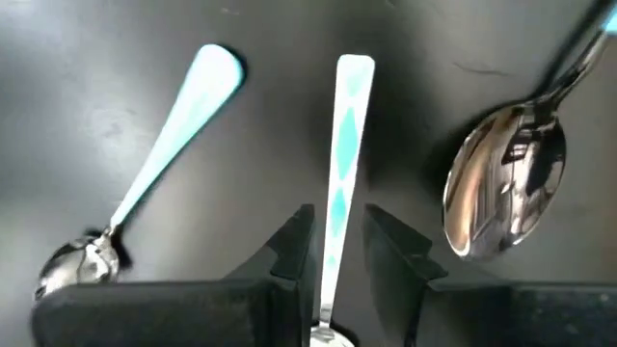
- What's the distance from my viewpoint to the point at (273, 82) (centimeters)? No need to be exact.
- approximately 11 centimeters
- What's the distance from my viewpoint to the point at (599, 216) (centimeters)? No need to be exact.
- approximately 11 centimeters
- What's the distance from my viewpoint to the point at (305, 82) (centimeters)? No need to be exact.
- approximately 11 centimeters
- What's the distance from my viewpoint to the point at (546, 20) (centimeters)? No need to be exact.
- approximately 9 centimeters
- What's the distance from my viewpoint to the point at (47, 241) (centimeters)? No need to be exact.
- approximately 17 centimeters
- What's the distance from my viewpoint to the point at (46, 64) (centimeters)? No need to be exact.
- approximately 13 centimeters
